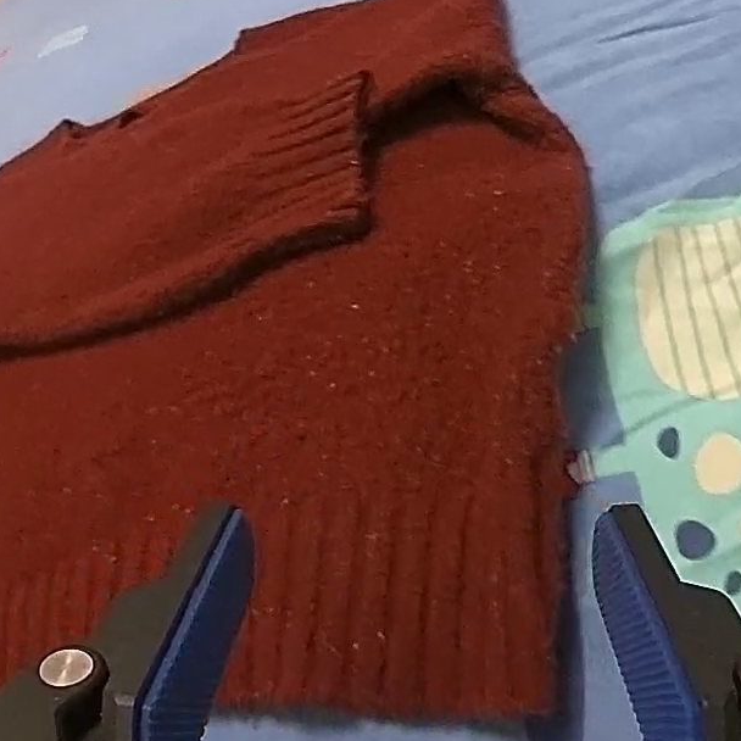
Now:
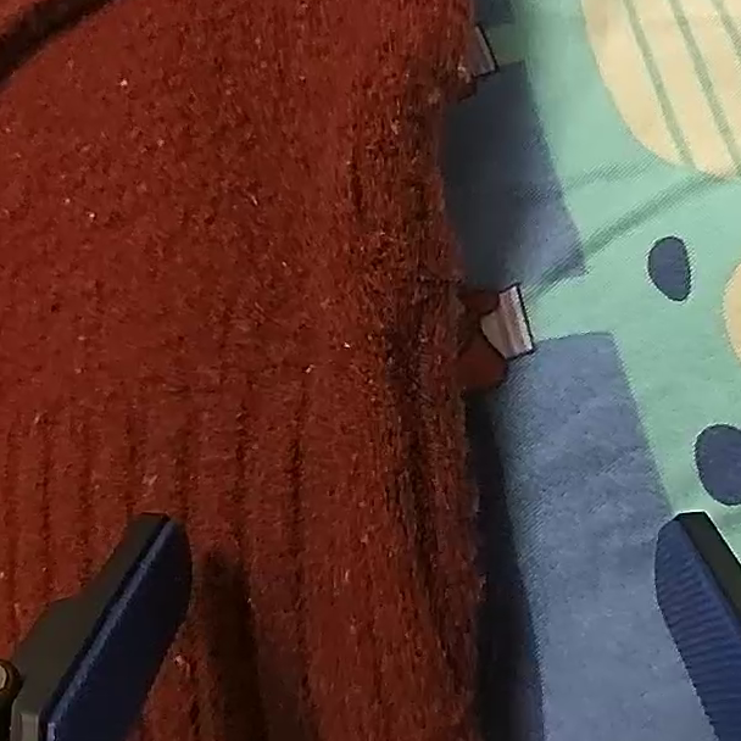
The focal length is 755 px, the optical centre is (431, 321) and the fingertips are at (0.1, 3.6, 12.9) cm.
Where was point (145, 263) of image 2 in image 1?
[374, 417]
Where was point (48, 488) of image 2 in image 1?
[291, 541]
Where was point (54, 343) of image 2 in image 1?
[300, 457]
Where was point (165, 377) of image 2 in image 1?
[384, 481]
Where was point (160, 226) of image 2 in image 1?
[384, 397]
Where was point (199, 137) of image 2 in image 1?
[411, 349]
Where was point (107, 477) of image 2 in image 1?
[340, 535]
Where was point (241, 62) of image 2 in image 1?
[437, 308]
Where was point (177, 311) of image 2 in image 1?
[394, 446]
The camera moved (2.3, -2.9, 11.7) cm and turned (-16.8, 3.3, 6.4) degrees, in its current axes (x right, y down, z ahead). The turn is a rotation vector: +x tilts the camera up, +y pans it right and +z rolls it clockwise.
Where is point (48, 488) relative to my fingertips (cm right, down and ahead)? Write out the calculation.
In image 1: (291, 541)
Lens distortion: too large to triangulate
Depth by eye ≈ 14.6 cm
Right of the camera ≈ -8.3 cm
Down from the camera ≈ 3.6 cm
Offset = (right, down, depth) − fingertips = (-8.3, 3.6, 14.6) − (0.1, 3.6, 12.9) = (-8.4, 0.0, 1.7) cm
Between the fingers? no
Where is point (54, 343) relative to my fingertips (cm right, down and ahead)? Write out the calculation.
In image 1: (300, 457)
Lens distortion: too large to triangulate
Depth by eye ≈ 15.7 cm
Right of the camera ≈ -8.6 cm
Down from the camera ≈ 0.5 cm
Offset = (right, down, depth) − fingertips = (-8.6, 0.5, 15.7) − (0.1, 3.6, 12.9) = (-8.7, -3.1, 2.8) cm
Between the fingers? no
